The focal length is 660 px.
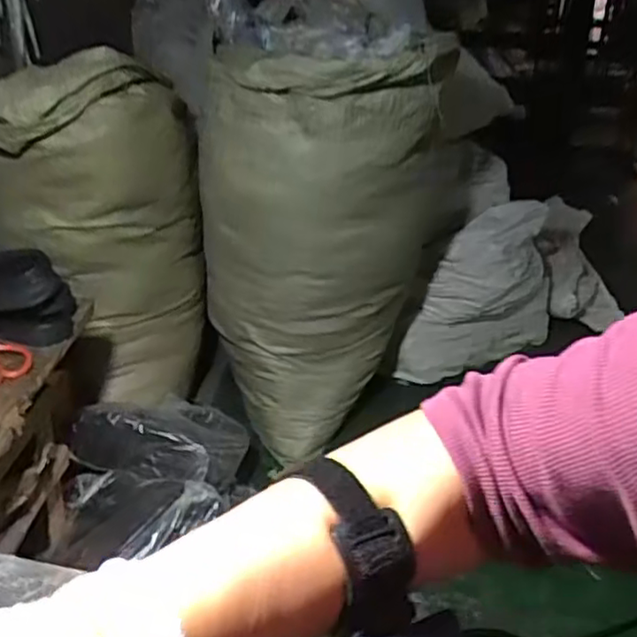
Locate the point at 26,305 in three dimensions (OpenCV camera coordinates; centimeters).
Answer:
(-43.4, -1.9, 98.1)

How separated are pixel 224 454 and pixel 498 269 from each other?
0.958 meters

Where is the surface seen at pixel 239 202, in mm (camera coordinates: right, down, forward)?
(-160, -235, 1333)

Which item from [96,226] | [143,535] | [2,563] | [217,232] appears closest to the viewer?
[2,563]

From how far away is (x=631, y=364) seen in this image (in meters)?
0.270

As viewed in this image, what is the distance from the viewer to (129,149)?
1.264 metres

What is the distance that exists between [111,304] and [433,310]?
0.855 m

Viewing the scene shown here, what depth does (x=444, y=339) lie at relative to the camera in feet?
6.146

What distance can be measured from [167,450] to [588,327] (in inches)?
63.56

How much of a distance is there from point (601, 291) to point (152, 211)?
1.613m

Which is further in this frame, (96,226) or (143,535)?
(96,226)

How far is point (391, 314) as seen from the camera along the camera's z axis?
154.4 cm

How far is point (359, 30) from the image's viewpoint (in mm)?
1287

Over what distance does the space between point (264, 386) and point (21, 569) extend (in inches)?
40.59

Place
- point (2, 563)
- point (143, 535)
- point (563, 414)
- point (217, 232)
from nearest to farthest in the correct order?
point (563, 414), point (2, 563), point (143, 535), point (217, 232)

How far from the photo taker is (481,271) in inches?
71.04

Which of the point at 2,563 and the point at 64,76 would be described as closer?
the point at 2,563

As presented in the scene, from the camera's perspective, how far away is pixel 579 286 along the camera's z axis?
221.5 cm

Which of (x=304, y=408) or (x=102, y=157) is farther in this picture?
(x=304, y=408)

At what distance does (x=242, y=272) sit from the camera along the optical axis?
1.388 meters

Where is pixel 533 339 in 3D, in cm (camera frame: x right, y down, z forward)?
(67.0, 6.5, 205.2)

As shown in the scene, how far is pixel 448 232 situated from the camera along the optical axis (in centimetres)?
195.6

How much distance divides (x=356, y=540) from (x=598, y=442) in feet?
0.369
